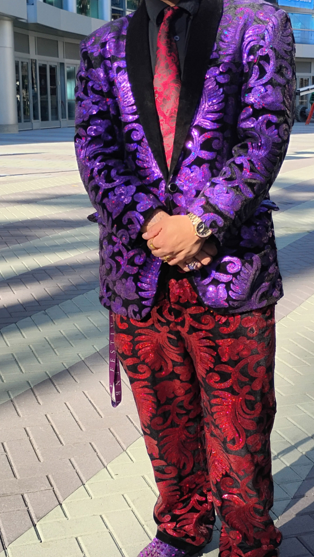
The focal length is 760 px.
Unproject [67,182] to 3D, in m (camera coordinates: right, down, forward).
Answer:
(-1.44, -1.55, 12.42)

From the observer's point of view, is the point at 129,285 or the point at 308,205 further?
the point at 308,205

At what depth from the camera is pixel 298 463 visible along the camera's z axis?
3323mm

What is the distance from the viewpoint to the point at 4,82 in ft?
86.8

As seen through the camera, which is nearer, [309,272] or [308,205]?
[309,272]

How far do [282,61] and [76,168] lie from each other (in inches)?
490

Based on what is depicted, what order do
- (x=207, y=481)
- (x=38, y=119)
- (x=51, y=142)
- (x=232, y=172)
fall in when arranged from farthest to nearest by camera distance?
1. (x=38, y=119)
2. (x=51, y=142)
3. (x=207, y=481)
4. (x=232, y=172)

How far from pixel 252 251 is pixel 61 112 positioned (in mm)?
31739

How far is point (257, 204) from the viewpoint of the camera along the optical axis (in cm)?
204

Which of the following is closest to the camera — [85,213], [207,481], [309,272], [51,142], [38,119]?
[207,481]

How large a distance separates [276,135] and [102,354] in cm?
291

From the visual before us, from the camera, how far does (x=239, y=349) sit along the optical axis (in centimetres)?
215

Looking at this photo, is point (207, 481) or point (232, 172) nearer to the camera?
point (232, 172)

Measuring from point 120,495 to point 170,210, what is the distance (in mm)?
1451

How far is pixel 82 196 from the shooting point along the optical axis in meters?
11.1

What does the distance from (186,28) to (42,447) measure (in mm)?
2065

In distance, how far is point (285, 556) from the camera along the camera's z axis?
8.65 ft

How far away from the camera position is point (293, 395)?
408cm

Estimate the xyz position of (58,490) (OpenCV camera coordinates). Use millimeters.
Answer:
(-399, 859, 3096)

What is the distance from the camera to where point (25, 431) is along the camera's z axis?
362cm

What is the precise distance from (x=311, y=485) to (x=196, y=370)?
116 cm

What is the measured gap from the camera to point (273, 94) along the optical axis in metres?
2.02

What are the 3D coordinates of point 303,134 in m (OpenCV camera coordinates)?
(5.38, -5.30, 27.98)
